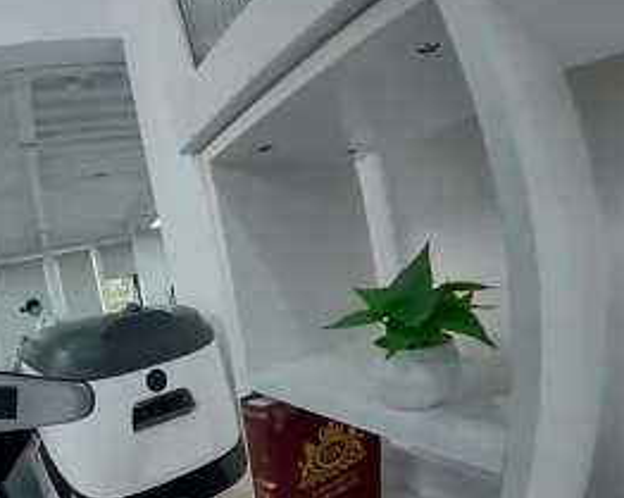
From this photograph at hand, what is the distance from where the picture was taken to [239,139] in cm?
33.1

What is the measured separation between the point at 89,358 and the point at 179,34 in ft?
2.152

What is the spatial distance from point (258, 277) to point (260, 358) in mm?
87

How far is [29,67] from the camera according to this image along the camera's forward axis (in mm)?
1404

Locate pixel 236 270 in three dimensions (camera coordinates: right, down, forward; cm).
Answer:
(-7.6, 2.1, 36.9)

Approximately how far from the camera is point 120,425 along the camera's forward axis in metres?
0.634

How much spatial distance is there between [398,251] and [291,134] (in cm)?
29.0

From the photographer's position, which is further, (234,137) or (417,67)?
(234,137)

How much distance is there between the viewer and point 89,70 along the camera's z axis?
1705 millimetres

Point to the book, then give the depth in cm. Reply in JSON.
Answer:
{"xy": [315, 463], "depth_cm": 35.1}

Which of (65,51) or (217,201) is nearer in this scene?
(217,201)

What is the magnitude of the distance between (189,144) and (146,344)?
551 mm

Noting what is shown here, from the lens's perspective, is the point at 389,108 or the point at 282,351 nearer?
the point at 389,108

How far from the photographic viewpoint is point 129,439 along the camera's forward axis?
64.0 centimetres

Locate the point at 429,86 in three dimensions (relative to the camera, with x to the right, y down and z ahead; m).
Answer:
(0.100, -0.131, 0.306)

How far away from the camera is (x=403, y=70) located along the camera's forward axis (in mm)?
266

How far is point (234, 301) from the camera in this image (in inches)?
14.36

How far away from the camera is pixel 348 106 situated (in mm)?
317
